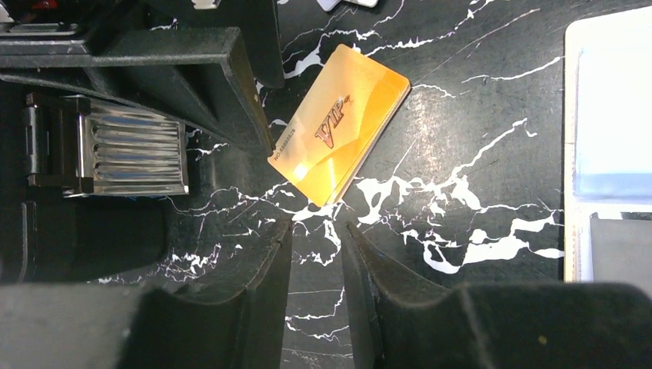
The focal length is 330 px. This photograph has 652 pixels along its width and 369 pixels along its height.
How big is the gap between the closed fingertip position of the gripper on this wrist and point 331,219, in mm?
67

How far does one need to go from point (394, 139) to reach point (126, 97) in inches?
5.54

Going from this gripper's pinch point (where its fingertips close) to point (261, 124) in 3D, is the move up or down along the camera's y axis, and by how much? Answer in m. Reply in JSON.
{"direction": "up", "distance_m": 0.050}

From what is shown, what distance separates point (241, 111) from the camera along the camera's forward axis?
16.1cm

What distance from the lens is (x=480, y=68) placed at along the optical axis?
0.176 m

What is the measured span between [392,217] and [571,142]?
0.312 feet

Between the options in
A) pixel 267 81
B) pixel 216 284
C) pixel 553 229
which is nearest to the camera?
pixel 216 284

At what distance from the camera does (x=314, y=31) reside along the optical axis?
22.4cm

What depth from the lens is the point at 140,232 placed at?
25.7 centimetres

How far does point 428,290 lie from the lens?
72 mm

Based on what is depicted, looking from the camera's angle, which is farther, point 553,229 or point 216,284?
point 553,229

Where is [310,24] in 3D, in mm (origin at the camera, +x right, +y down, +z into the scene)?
(-7, -112, 226)

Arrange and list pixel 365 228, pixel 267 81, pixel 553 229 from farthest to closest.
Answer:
pixel 267 81 → pixel 365 228 → pixel 553 229

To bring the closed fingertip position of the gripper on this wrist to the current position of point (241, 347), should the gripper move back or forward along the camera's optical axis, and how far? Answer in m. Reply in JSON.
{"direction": "back", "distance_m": 0.092}

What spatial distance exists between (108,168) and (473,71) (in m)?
0.234

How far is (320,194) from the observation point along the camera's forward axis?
213 millimetres

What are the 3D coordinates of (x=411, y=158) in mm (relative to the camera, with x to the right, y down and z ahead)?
(53, -17, 192)

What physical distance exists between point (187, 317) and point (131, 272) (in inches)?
12.47

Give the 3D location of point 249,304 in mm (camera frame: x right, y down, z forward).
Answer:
(-13, 22, 63)

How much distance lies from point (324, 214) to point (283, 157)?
0.156ft

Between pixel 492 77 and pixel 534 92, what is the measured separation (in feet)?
0.071

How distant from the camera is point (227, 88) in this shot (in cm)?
14.8

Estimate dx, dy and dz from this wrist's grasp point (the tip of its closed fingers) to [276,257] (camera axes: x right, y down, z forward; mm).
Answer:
(-11, 3, -50)

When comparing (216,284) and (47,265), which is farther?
(47,265)

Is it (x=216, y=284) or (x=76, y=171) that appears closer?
(x=216, y=284)

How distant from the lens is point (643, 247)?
141 millimetres

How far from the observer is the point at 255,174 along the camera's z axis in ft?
0.802
